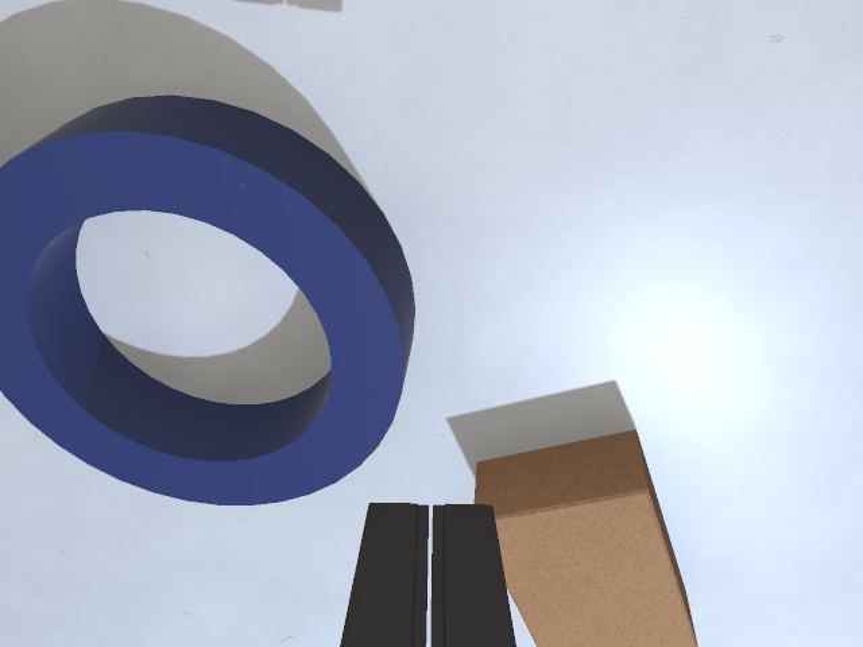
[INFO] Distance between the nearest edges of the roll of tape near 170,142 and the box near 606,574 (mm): 36
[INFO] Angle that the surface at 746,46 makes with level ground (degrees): 0
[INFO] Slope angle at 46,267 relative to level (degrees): 90
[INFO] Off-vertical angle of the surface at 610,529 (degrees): 90
